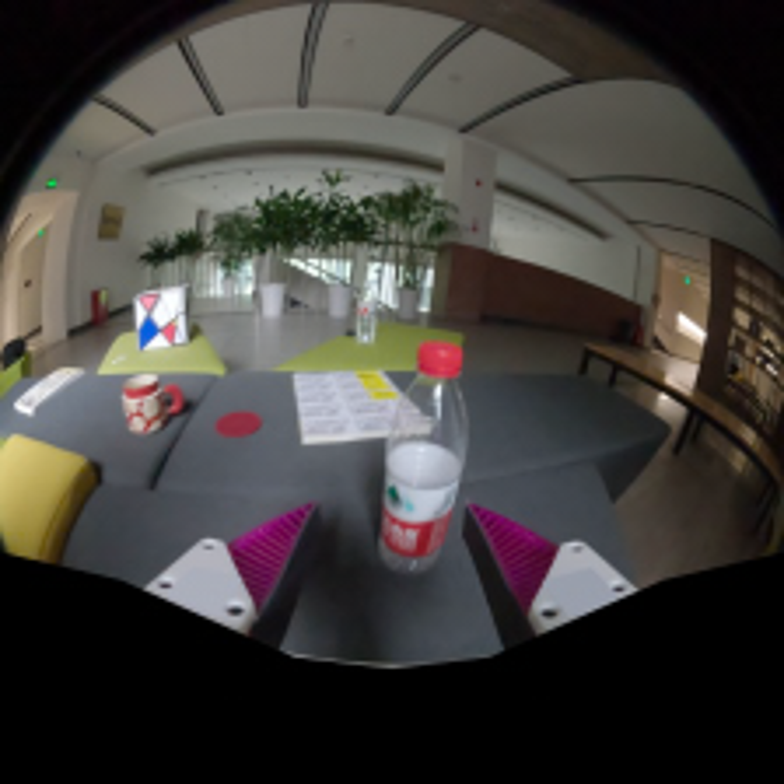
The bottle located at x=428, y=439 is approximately 6.3 centimetres in width.
